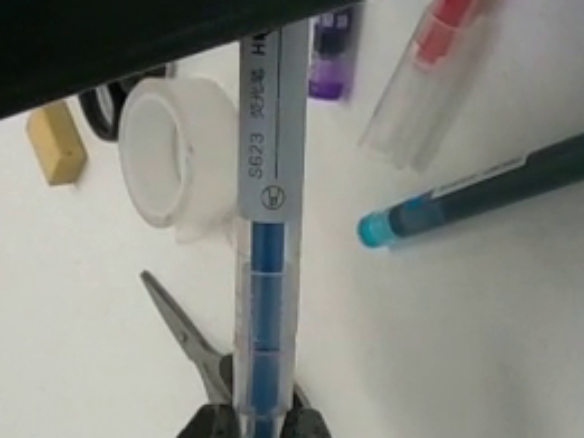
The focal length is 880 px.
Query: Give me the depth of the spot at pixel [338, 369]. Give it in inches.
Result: 10.3
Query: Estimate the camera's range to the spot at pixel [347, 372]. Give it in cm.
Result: 25.8
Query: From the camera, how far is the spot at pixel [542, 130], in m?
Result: 0.197
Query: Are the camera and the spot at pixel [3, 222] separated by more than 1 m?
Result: no
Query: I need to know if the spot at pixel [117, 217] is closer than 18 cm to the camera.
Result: no
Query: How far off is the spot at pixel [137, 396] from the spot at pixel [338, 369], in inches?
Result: 5.5
